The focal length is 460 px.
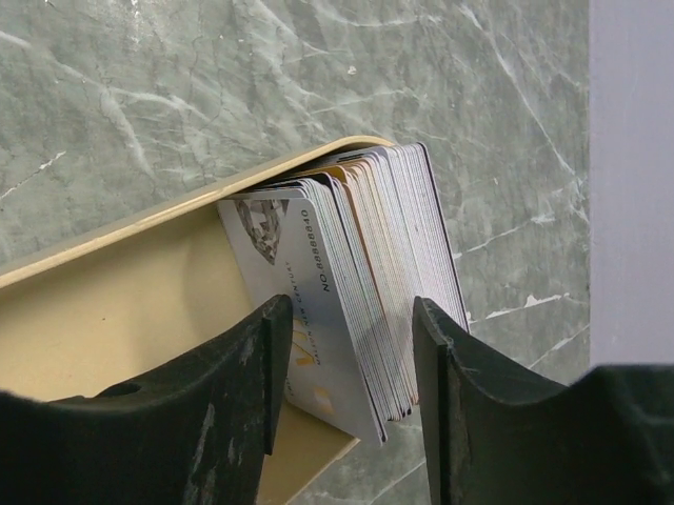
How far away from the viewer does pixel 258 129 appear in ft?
0.61

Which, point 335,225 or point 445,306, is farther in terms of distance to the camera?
point 445,306

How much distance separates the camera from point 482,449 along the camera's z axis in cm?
6.1

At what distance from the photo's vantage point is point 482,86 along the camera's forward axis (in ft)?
0.89

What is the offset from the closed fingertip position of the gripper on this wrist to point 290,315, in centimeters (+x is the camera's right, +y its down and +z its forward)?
(-2.0, 0.3, 0.4)

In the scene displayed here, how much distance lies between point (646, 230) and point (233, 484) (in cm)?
35.8

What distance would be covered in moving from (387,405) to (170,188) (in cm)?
10.7

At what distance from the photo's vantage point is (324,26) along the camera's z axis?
20.2 centimetres

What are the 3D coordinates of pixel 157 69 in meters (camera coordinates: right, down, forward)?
(-0.062, -0.063, 0.162)

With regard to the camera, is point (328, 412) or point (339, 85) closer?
point (328, 412)

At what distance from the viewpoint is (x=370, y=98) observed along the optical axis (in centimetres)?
21.9

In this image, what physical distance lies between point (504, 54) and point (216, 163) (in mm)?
209

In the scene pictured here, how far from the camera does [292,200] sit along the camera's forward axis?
13.5cm

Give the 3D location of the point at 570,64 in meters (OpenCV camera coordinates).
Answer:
(0.178, -0.143, 0.333)

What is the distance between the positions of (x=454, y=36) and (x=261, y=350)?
0.22 meters

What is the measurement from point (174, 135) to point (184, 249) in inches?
1.62

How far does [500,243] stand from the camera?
0.29 meters

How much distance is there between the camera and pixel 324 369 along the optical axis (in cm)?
15.8

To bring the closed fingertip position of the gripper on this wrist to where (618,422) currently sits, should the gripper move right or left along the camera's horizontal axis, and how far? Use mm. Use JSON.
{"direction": "right", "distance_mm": 16}

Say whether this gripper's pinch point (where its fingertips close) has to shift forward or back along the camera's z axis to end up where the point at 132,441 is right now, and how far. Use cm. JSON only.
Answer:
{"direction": "back", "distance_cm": 9.5}

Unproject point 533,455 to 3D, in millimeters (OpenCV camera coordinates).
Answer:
(22, 23, 51)

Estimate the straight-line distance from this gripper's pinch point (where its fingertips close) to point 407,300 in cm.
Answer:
1.9

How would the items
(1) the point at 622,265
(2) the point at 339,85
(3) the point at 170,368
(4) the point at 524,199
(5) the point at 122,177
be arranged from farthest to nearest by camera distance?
(1) the point at 622,265 → (4) the point at 524,199 → (2) the point at 339,85 → (5) the point at 122,177 → (3) the point at 170,368

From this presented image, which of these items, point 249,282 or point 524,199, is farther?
point 524,199

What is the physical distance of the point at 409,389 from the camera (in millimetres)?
157

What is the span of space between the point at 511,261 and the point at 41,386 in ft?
0.84

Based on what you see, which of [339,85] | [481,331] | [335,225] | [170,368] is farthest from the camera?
[481,331]
